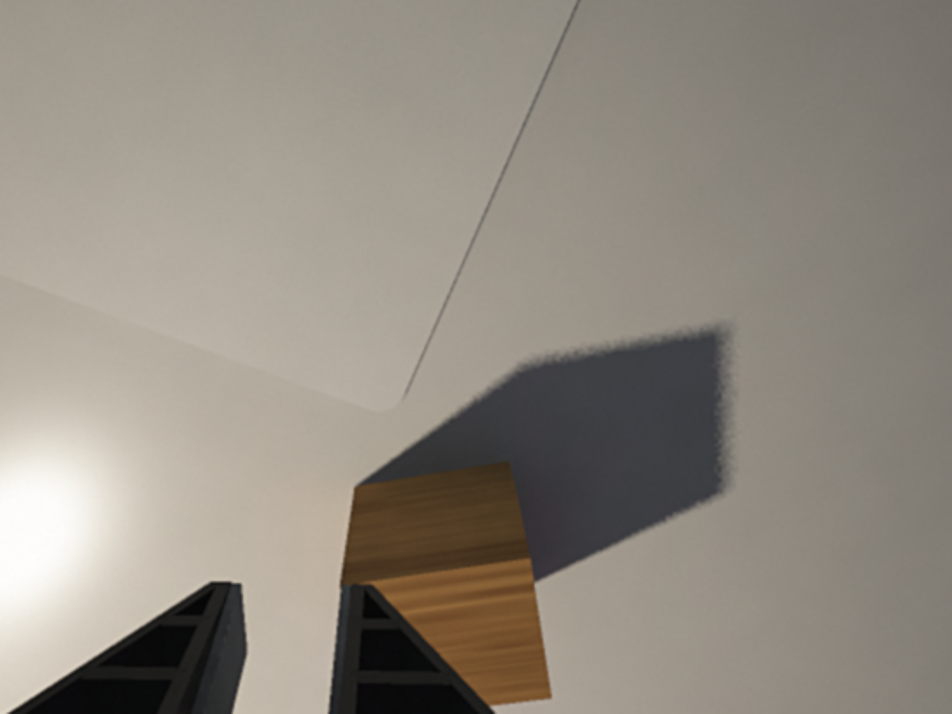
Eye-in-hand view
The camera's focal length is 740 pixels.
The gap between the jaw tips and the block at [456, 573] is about 9.5 cm.
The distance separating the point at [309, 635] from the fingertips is 18.3 cm.
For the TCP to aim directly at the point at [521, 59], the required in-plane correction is 5.2 cm to the right and 8.6 cm up.
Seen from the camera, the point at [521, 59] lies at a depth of 20.3 cm.
